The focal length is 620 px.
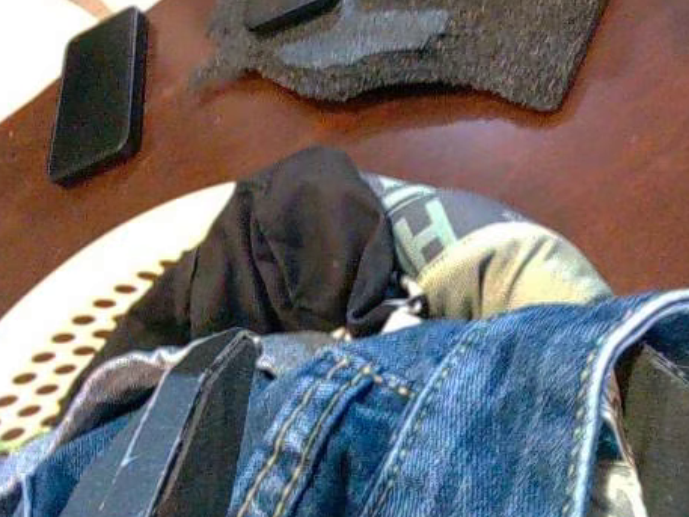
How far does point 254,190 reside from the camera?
0.793 ft

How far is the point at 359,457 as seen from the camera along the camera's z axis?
0.418ft

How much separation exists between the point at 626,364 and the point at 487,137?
0.192 m

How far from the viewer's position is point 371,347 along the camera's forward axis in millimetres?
150

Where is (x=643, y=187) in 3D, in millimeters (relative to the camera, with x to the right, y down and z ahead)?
(115, -28, 229)

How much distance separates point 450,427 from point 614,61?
0.208 metres

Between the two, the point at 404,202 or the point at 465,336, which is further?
the point at 404,202

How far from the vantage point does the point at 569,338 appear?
10.2 cm

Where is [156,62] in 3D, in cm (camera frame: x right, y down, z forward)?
(-13.7, -14.3, 46.5)

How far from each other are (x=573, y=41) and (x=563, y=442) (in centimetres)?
22.1

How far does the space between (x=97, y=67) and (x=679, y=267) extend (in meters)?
0.442

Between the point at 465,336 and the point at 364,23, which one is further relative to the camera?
the point at 364,23

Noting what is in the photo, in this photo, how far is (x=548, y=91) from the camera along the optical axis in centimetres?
26.3

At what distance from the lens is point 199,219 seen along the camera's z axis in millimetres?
267

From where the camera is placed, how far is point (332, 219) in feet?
0.707

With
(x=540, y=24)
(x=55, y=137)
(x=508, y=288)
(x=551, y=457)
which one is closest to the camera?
(x=551, y=457)

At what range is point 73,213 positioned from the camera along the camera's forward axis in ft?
1.446

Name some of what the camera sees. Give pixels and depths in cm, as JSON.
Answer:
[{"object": "pale laundry basket", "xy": [17, 364], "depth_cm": 27.6}]
